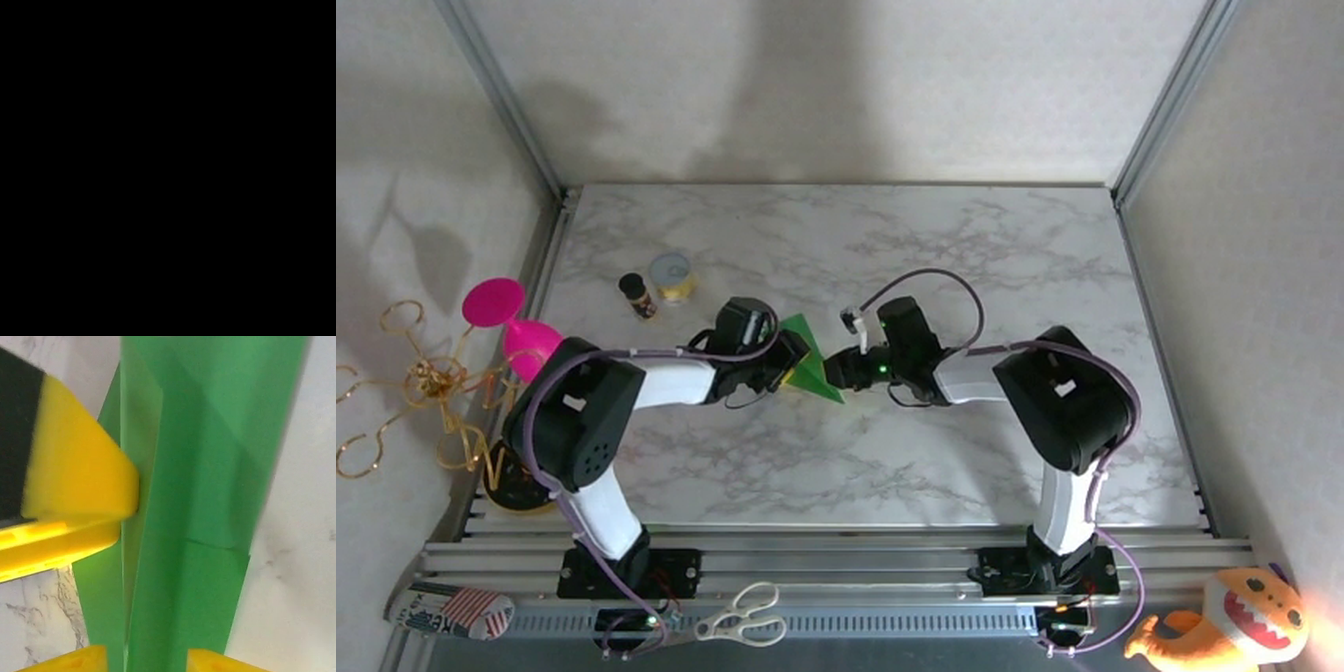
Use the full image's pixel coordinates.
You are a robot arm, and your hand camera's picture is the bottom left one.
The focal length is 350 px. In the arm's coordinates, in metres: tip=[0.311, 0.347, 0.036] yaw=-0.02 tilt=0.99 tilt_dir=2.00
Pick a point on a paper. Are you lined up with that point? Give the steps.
Paper: pixel (208, 476)
Where the gripper would land if lowered vertically: (186, 668)
Error right in the picture ≈ 0.014 m
Error up in the picture ≈ 0.065 m
Picture right, in the arm's axes = (cos(yaw), sin(yaw)) = (cos(-0.02), sin(-0.02)) = (1.000, -0.020)
Picture up, in the arm's axes = (-sin(yaw), cos(yaw)) = (0.020, 1.000)
Move = error right × picture right + error up × picture up = 0.014 × (1.000, -0.020) + 0.065 × (0.020, 1.000) = (0.015, 0.065) m
Goal = tip + move = (0.311, 0.347) + (0.015, 0.065) = (0.326, 0.412) m
Length of the move = √(0.015² + 0.065²) = 0.067 m
Lined up (within 0.02 m)? 0.067 ≥ 0.02, so no
